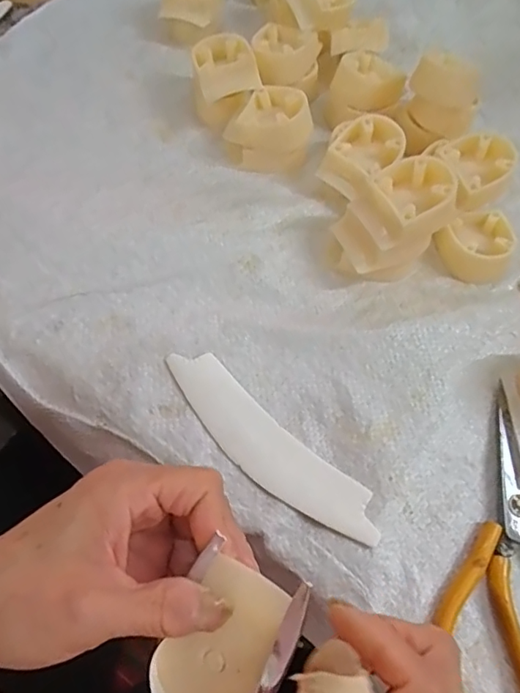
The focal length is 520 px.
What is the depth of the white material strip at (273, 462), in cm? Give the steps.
Opposite edges: (165, 359), (377, 543)
Real size ≈ 16.3 cm
Size in the image = sqrt((377 - 165)^2 + (543 - 359)^2) = 281 px
Depth = focal length * real size / size in the image = 520 * 16.3 / 281 = 30.2 cm
